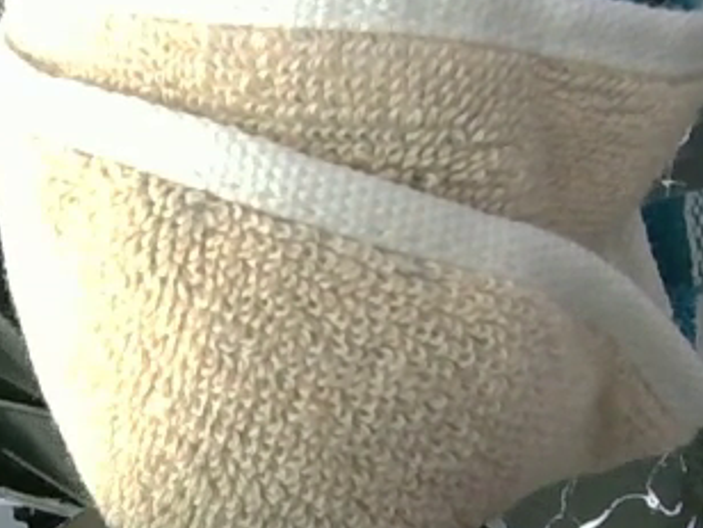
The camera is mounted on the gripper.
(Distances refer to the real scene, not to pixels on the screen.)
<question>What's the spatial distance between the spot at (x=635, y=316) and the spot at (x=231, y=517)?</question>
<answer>4.4 centimetres</answer>
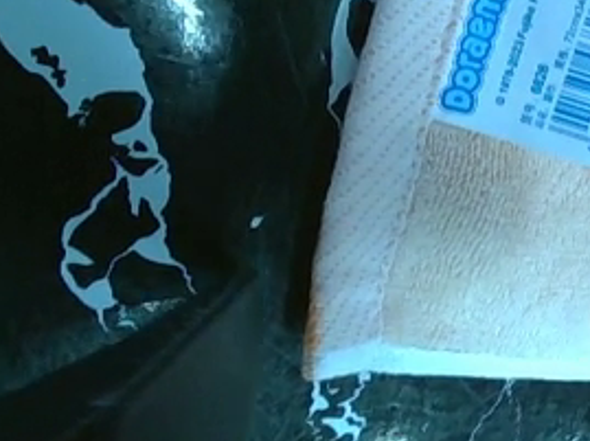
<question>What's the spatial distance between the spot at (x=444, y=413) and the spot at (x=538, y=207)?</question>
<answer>5.3 centimetres</answer>
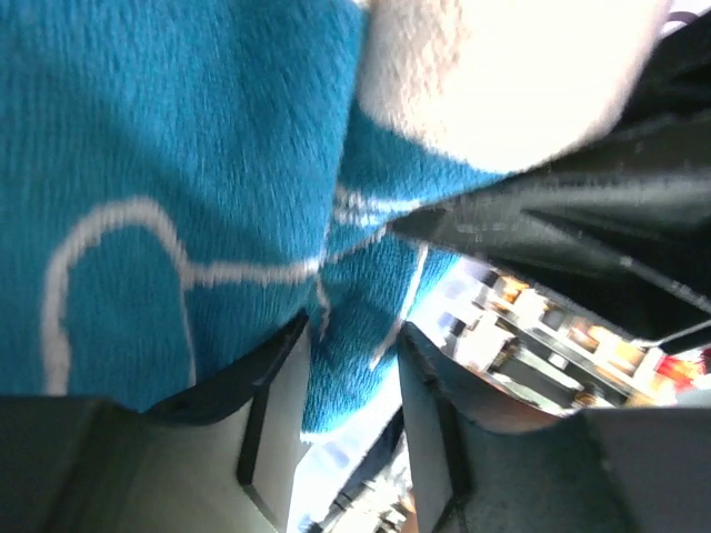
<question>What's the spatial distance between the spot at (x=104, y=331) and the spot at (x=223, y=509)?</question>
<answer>4.9 centimetres</answer>
